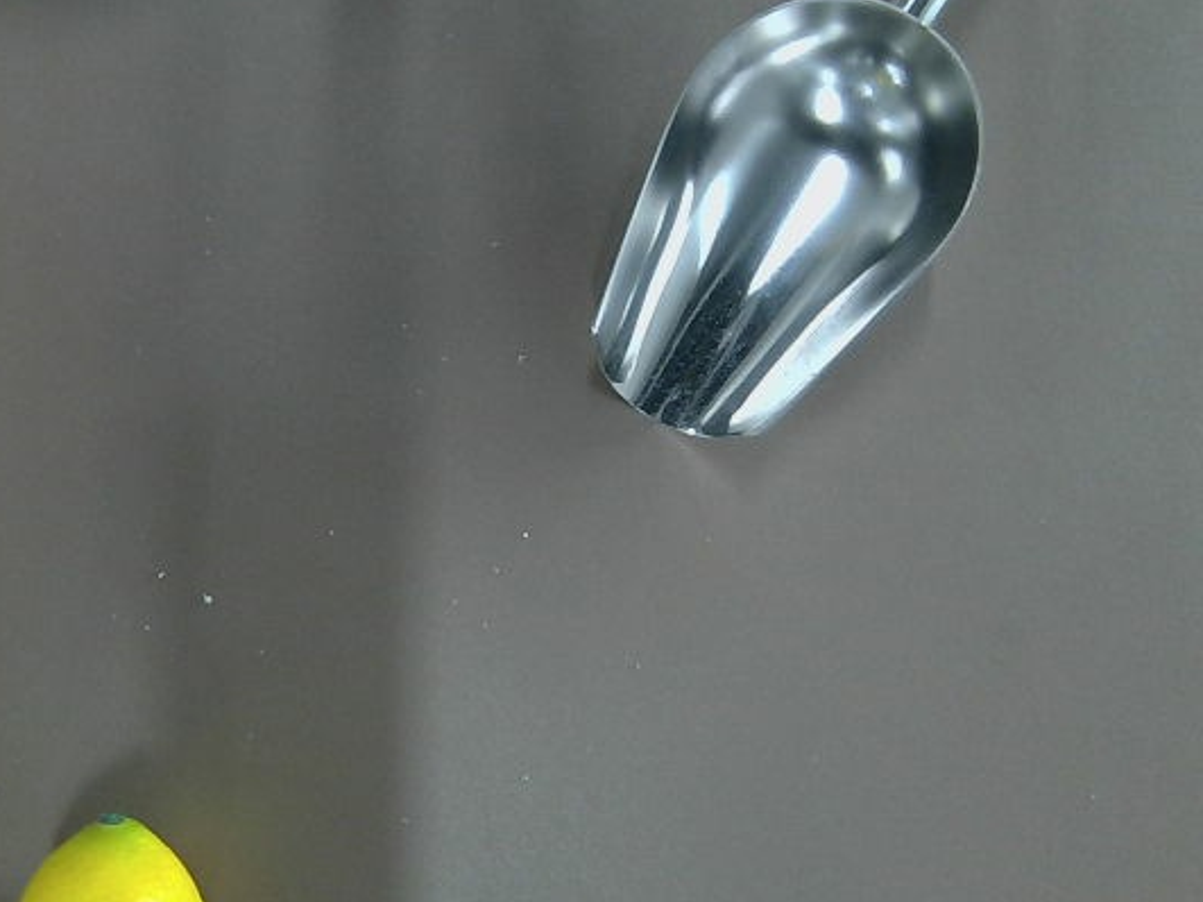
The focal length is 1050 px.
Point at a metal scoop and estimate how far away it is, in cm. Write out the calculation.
Location: (785, 216)
Edges: (683, 90), (955, 226)
Apparent size = √((955 − 683)² + (226 − 90)²) = 304 px
Physical size ≈ 9.8 cm
Distance = focal length × physical size ÷ apparent size = 1050 × 9.8 ÷ 304 = 33.8 cm
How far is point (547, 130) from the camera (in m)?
0.381
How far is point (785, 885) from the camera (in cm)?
37.5
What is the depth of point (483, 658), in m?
0.381
